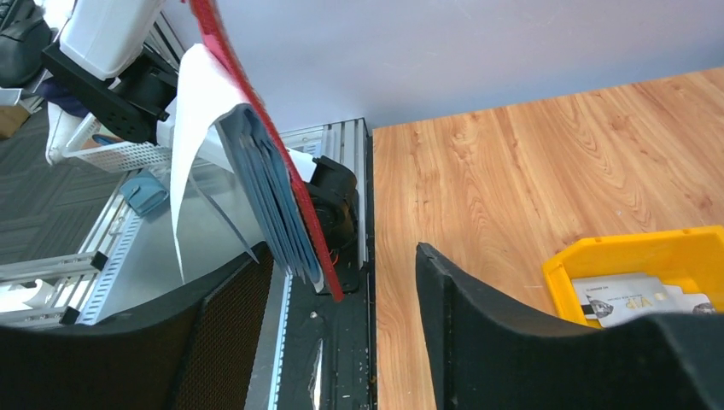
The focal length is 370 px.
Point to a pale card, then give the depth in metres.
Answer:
[636,299], 0.431 metres

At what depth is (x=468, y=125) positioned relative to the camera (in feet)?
2.319

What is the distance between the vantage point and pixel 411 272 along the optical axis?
21.05 inches

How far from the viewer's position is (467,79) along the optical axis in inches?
28.37

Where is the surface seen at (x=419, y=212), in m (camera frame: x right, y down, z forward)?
(0.099, 0.015, 0.600)

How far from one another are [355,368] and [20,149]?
3.769 m

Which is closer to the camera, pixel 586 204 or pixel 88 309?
pixel 586 204

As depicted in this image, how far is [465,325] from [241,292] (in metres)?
0.064

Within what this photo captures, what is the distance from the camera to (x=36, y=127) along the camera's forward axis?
10.402ft

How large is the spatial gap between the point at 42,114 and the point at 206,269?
3.918 meters

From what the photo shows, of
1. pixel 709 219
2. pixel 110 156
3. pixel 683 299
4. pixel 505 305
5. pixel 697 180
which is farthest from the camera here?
pixel 110 156

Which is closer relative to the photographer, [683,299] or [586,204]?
[683,299]

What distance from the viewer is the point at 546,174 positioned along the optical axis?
59.0cm

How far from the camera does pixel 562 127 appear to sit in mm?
647

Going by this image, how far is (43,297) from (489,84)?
3.078 feet

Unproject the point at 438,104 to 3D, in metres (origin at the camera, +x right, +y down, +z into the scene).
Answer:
(0.166, -0.204, 0.764)

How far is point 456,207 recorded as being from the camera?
0.589 meters

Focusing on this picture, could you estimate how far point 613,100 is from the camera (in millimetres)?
660
